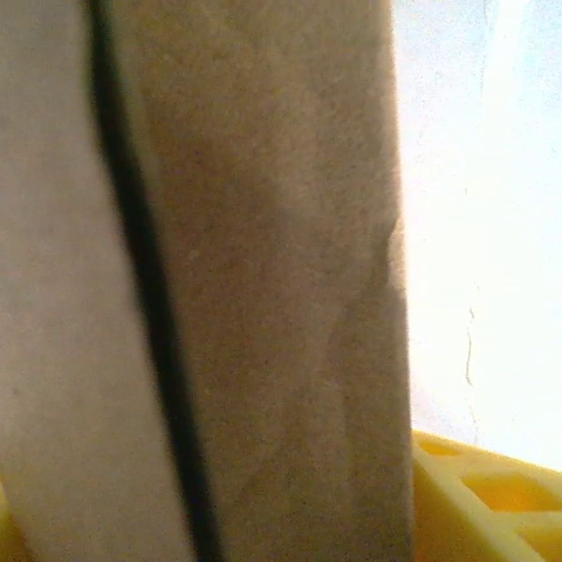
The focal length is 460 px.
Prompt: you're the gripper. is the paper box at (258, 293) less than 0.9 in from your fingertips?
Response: No

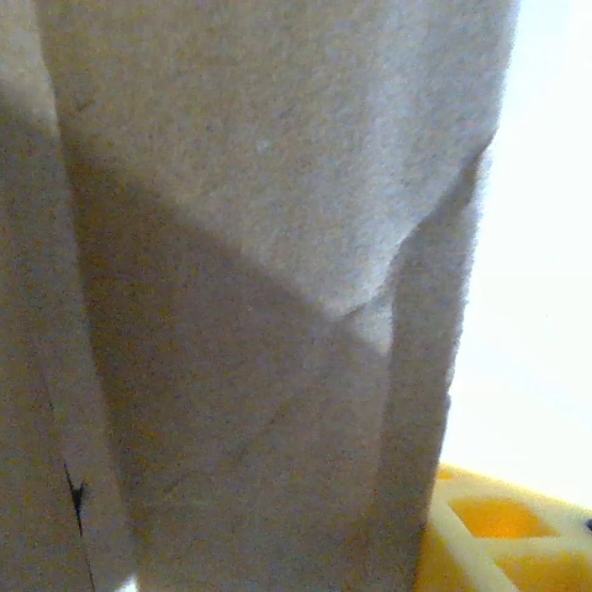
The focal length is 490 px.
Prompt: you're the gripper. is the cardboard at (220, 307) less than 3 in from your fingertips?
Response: Yes

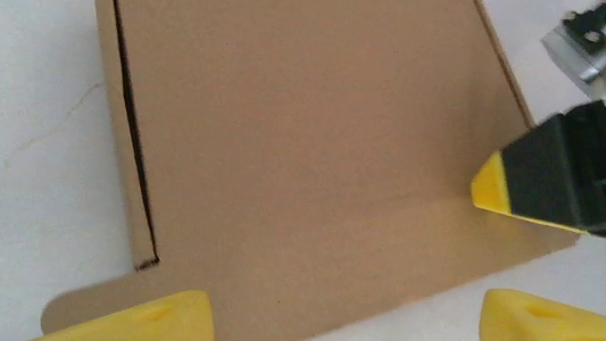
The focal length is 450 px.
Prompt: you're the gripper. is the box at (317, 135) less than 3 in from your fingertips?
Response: No

